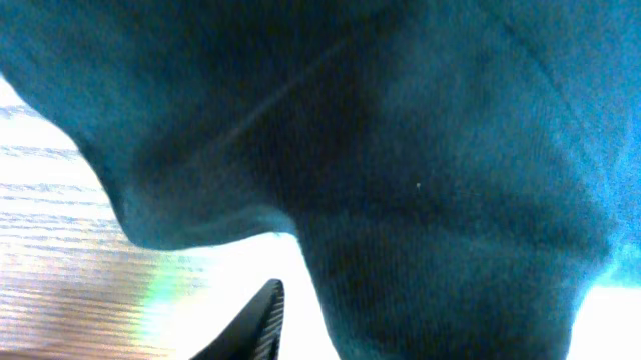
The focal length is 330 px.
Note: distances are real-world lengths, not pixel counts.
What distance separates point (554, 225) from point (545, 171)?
0.02 m

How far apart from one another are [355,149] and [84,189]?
0.234 feet

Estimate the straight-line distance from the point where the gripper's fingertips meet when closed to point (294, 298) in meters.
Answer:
0.03

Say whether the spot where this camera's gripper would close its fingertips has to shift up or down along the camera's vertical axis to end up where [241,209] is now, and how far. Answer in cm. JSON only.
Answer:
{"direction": "up", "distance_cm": 2.6}

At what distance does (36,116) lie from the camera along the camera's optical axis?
0.07 meters

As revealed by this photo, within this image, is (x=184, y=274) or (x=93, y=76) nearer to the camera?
(x=93, y=76)

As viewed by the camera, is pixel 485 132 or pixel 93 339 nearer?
pixel 485 132

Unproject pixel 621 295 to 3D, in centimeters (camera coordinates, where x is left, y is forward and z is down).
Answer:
(-11.7, 12.5, 4.5)

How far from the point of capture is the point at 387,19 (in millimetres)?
59

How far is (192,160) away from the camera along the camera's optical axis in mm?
75

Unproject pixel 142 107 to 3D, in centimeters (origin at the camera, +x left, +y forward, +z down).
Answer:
(3.8, 6.8, -1.6)

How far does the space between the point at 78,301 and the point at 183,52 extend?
11.6 cm

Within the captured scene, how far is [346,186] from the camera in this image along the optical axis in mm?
79

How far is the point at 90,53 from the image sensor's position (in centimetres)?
6.1

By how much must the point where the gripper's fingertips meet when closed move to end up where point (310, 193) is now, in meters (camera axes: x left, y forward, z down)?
(0.002, -0.016, -0.031)

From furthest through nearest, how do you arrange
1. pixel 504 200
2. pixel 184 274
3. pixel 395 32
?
pixel 184 274
pixel 504 200
pixel 395 32

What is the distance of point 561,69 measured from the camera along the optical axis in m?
0.07

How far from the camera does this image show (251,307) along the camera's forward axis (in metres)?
0.07

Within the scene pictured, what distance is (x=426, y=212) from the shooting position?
8.2 cm

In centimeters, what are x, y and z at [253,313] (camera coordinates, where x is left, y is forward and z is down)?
(1.6, 7.4, 3.0)

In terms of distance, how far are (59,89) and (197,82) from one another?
0.03 m

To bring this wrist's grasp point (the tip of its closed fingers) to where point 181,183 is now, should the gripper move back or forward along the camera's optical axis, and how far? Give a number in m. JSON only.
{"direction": "back", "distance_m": 0.017}

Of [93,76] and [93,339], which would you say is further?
[93,339]

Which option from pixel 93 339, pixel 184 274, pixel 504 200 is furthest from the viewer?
pixel 93 339

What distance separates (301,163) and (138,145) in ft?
0.12

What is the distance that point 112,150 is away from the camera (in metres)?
0.07

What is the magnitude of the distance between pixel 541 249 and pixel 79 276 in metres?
0.15
